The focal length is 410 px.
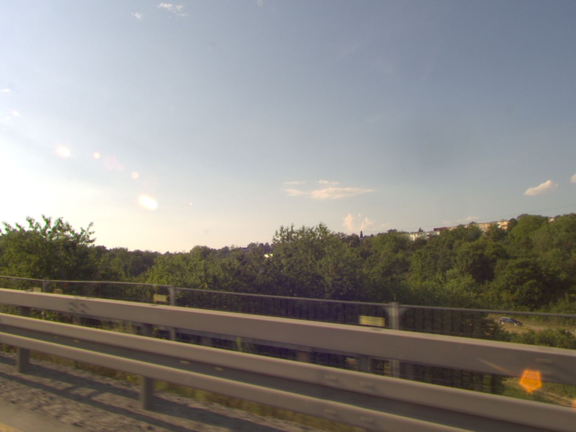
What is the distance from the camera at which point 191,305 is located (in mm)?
21868

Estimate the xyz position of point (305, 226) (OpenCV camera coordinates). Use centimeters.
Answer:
(140, 84, 3484)

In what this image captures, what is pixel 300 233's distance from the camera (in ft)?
108

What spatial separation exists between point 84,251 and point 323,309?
534 inches

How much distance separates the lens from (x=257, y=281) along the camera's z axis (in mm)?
23043

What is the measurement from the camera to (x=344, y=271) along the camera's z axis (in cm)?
3150

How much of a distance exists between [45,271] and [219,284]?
8799mm

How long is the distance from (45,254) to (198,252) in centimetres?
1277

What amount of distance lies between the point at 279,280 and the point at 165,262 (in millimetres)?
9162

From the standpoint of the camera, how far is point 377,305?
96.8 ft

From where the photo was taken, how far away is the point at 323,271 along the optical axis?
29647mm

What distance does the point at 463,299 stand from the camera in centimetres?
3436

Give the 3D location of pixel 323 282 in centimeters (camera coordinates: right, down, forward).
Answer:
(222, 406, 2619)

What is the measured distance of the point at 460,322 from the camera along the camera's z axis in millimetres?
31468

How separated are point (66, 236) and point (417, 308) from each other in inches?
1032

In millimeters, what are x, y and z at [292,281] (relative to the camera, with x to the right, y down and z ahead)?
(245, 3688, 23957)

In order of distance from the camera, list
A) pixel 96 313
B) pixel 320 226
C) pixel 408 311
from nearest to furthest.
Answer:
pixel 96 313
pixel 408 311
pixel 320 226

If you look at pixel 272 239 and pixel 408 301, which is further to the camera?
pixel 272 239

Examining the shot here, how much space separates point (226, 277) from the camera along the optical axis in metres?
25.3

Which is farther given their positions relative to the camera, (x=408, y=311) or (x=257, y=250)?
(x=408, y=311)

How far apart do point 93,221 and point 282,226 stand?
16.2m

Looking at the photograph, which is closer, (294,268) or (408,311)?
(294,268)

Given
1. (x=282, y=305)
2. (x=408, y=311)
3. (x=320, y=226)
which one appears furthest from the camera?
(x=320, y=226)
